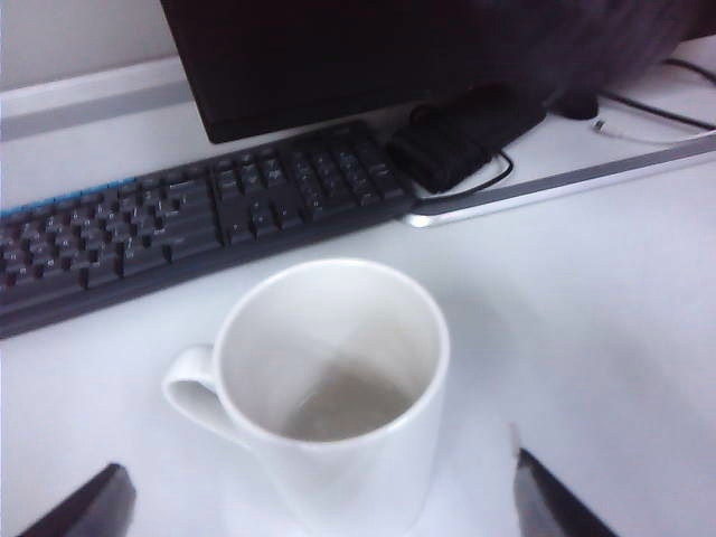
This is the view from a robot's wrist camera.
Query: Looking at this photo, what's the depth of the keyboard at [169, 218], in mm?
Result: 398 mm, roughly.
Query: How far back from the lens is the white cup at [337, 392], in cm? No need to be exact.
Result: About 27 cm from the camera.
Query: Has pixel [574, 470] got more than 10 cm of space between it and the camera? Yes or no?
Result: yes
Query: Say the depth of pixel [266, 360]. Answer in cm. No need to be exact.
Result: 22 cm or so.
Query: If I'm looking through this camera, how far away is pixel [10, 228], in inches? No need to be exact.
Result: 16 in, roughly.
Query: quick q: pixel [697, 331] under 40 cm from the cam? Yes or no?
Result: yes
